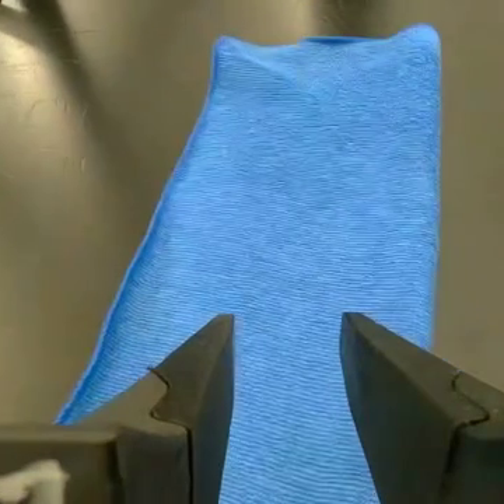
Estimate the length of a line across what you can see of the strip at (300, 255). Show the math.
Real size ≈ 14.3 cm
Edges: (161, 196), (433, 311)
Size in the image = √((433 - 161)² + (311 - 196)²) = 295 px
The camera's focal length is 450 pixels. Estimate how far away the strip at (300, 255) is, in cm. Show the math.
Distance = focal length × real size / size in the image = 450 × 14.3 / 295 = 21.8 cm
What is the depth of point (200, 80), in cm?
30.2
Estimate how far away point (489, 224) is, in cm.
20.3
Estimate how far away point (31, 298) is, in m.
0.23
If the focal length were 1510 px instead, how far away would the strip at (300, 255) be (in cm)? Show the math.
Distance = focal length × real size / size in the image = 1510 × 14.3 / 295 = 73.2 cm
